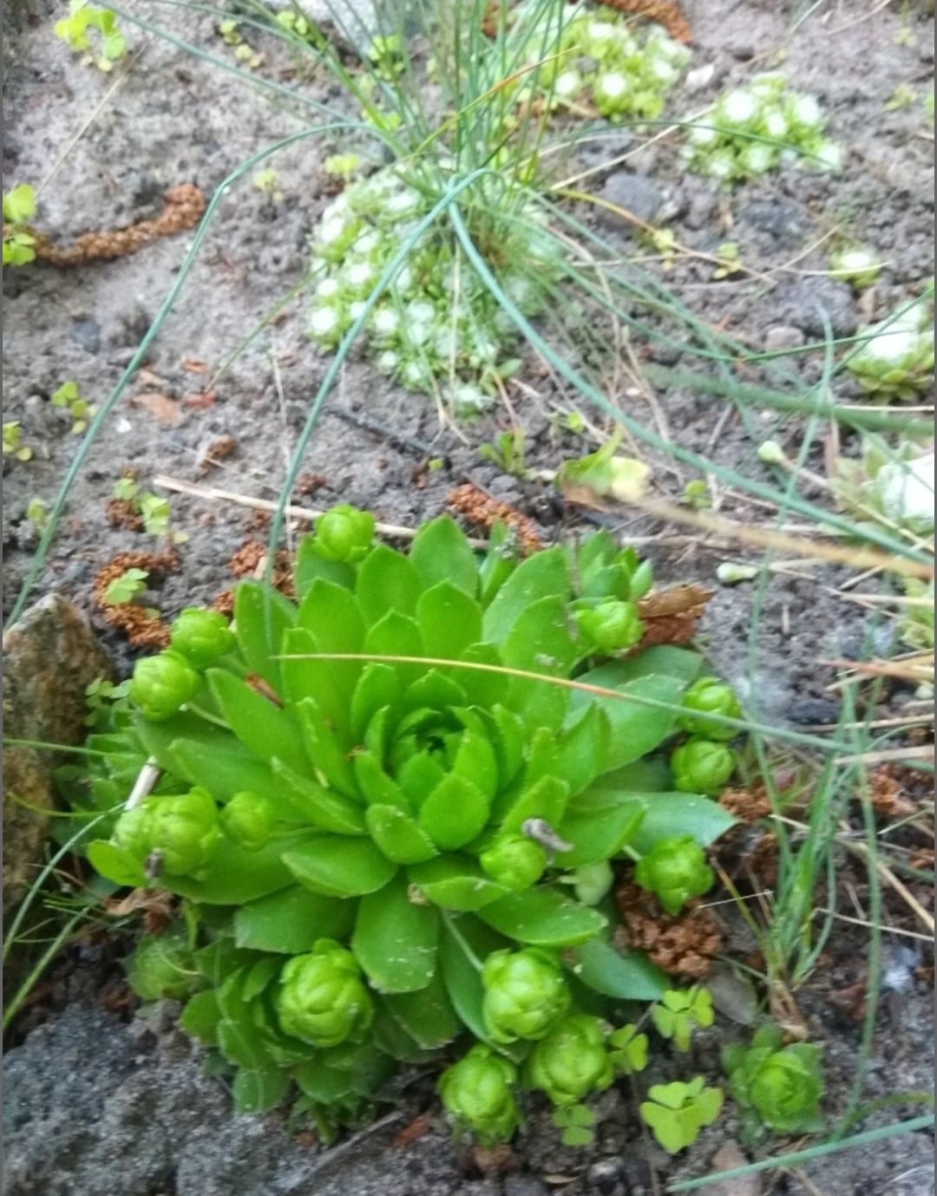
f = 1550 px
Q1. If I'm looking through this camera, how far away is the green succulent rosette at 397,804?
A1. The green succulent rosette at 397,804 lies at roughly 31.6 cm from the camera.

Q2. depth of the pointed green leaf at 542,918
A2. The z-distance from the camera to the pointed green leaf at 542,918 is 30.6 cm.

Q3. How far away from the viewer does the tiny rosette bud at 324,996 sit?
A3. The photo places the tiny rosette bud at 324,996 at a depth of 29.2 cm.

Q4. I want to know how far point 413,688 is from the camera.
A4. The distance between the lens and point 413,688 is 32.3 cm.

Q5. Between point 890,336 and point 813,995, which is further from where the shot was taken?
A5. Of point 813,995 and point 890,336, the more distant from the viewpoint is point 890,336.

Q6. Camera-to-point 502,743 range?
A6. Point 502,743 sits 32.0 cm from the camera.

